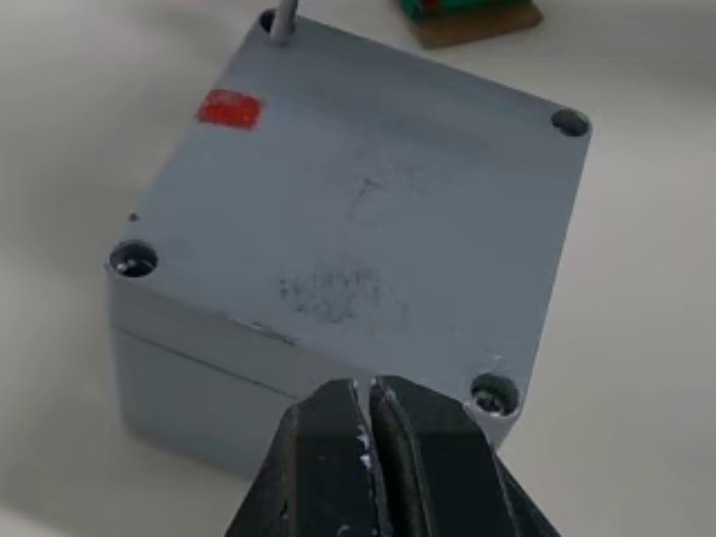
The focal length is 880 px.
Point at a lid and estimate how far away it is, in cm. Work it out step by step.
Pixel: (350, 218)
Edge pixels: (169, 163), (551, 291)
Apparent span = √((551 - 169)² + (291 - 163)²) = 403 px
Physical span ≈ 7.4 cm
Distance = focal length · physical span / apparent span = 880 · 7.4 / 403 = 16.2 cm
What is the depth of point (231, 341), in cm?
15.3
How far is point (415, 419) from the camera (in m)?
0.08
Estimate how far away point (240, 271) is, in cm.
15.3
